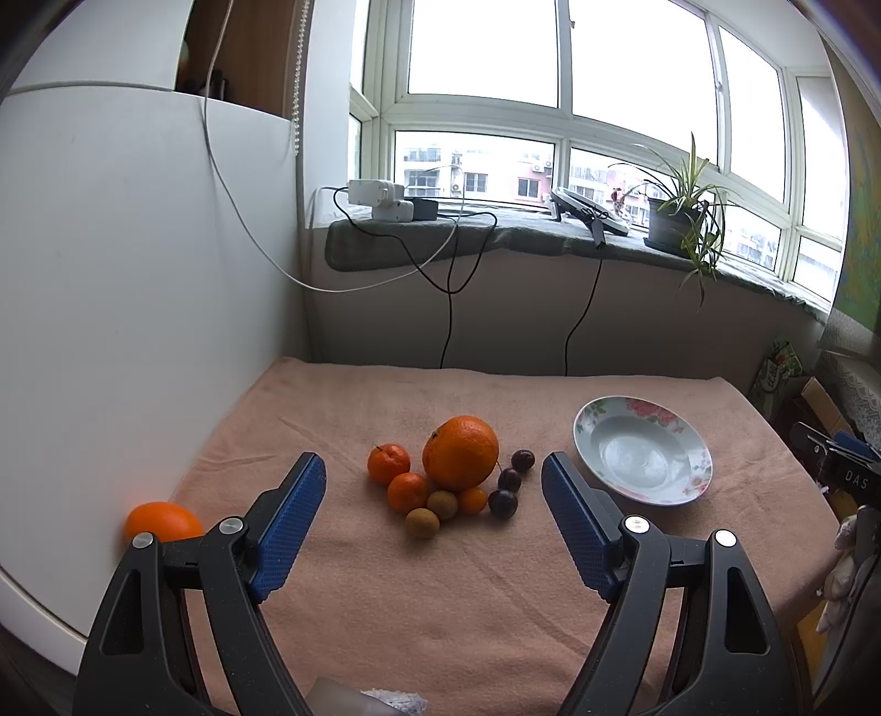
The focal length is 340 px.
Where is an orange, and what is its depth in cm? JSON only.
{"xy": [460, 453], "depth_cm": 28.1}
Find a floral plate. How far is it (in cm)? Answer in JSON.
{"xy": [634, 443], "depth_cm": 34.9}
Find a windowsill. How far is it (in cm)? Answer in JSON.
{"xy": [527, 229], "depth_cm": 53.4}
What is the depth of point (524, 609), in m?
0.196
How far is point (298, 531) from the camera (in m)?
0.086
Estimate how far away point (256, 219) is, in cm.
39.1
